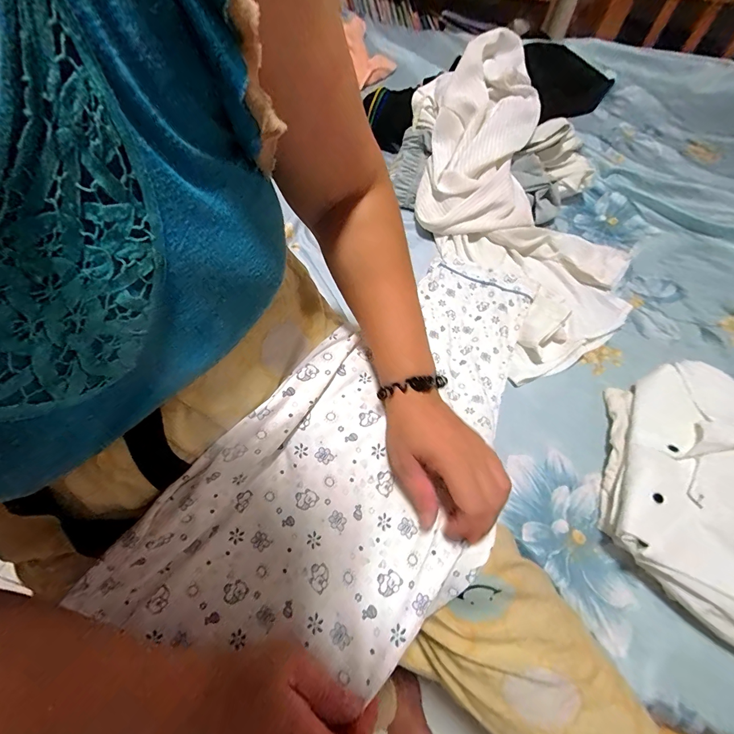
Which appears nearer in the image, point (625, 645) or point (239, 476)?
point (239, 476)

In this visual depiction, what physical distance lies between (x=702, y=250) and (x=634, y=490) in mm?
570

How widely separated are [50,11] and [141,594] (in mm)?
367

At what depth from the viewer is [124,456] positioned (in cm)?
26.2

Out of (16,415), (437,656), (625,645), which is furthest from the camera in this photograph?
(625,645)

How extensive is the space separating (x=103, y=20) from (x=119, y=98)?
0.026 meters

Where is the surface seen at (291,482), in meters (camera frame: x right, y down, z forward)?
(-0.071, 0.108, 0.334)

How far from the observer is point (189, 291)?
0.224m

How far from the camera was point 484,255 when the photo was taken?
2.139 ft

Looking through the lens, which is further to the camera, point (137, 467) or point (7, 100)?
point (137, 467)

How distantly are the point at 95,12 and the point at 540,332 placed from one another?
566 mm

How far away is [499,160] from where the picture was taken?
0.624 m

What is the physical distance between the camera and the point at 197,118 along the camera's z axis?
0.605 ft

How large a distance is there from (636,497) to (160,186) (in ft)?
1.728

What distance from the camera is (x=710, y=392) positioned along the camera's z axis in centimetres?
49.0

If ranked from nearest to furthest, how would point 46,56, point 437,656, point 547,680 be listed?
point 46,56
point 547,680
point 437,656

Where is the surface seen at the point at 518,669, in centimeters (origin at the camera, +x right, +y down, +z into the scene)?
(13.3, 26.6, 31.2)

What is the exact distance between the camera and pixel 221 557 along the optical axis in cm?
31.6

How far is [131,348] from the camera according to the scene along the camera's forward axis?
8.46 inches

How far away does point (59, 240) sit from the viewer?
176 millimetres

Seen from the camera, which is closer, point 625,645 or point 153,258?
point 153,258

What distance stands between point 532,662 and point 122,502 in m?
0.374

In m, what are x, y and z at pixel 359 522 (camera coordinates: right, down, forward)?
(-0.007, 0.136, 0.312)
